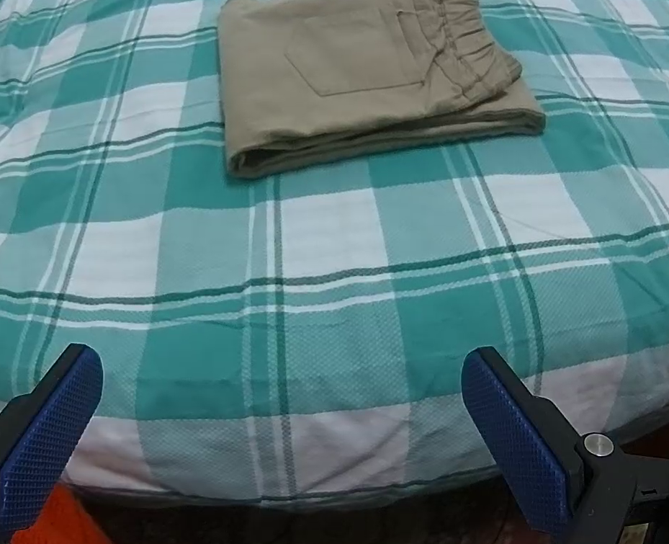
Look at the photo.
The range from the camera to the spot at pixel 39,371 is 0.255 metres.
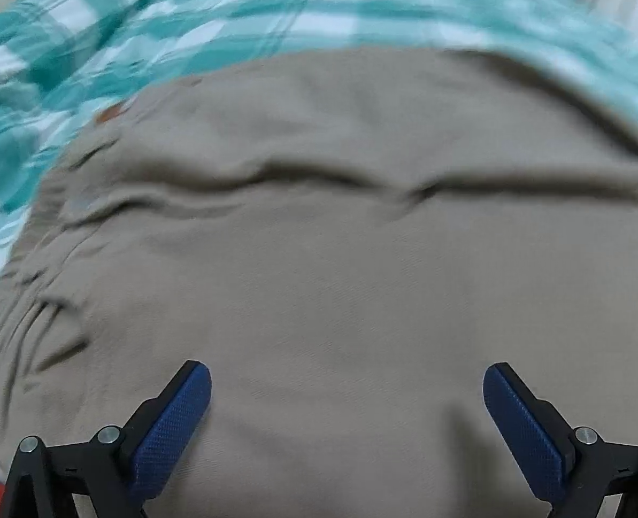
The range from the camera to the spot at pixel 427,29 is 0.333 metres.
